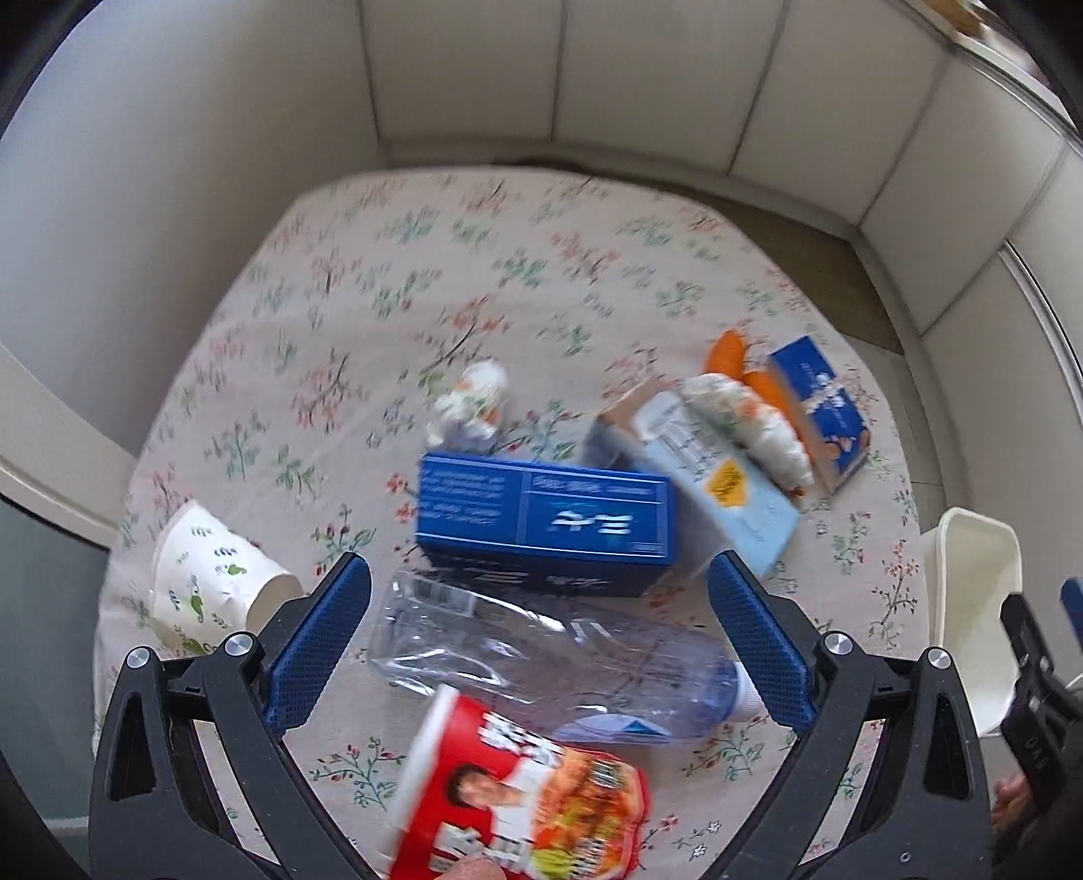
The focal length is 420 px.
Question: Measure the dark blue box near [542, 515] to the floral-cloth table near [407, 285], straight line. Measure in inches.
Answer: About 7.9 in apart.

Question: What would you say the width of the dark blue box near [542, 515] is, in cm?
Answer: About 5.1 cm.

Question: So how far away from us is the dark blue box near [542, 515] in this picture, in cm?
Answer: I'd estimate 16.5 cm.

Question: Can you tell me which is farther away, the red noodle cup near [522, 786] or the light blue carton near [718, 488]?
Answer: That's the light blue carton.

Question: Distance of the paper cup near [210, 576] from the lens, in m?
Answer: It's 0.144 m away.

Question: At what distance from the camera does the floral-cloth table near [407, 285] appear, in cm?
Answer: Looks like 27.2 cm.

